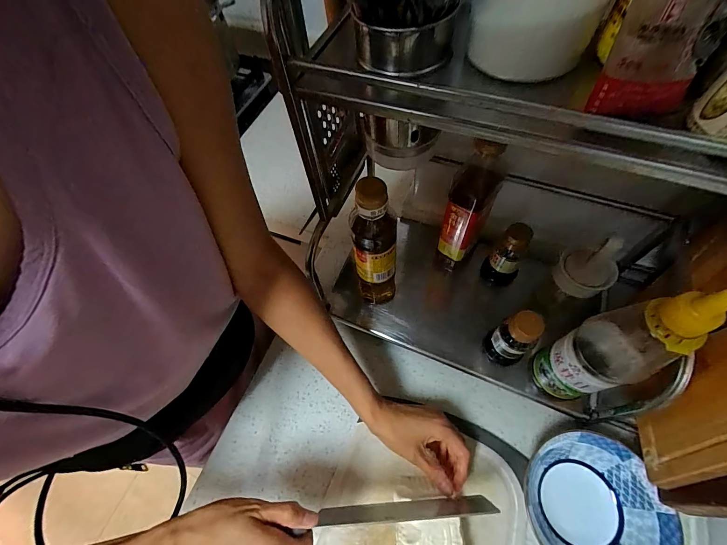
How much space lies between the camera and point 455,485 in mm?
384

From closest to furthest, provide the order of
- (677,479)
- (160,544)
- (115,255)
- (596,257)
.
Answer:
1. (115,255)
2. (160,544)
3. (677,479)
4. (596,257)

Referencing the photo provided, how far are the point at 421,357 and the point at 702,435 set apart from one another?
0.969 feet

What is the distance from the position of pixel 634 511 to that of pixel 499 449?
0.149 m

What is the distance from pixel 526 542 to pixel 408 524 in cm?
14.3

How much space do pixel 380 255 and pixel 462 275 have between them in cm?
20.8

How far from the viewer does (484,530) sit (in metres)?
0.393

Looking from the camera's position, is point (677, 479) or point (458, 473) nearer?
point (677, 479)

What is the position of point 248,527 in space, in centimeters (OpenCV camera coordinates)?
(-10.1, 22.5, 28.8)

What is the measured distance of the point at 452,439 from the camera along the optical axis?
0.378 metres

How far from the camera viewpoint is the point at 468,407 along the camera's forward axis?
46.7 cm

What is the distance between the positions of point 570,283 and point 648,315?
0.154 metres

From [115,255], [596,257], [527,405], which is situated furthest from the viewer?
[527,405]

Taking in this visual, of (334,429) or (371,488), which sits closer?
(371,488)

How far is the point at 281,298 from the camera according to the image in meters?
0.360

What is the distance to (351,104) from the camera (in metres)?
0.252

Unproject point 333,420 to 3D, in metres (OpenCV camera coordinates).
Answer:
(-0.043, 0.212, 0.468)

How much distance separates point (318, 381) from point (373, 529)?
19.4cm

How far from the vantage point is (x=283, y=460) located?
44.7cm

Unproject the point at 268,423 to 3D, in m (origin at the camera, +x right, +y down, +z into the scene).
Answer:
(-0.136, 0.218, 0.473)

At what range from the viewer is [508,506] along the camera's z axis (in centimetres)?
39.9

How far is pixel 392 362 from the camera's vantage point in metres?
0.498

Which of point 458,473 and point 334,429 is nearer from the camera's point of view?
point 458,473
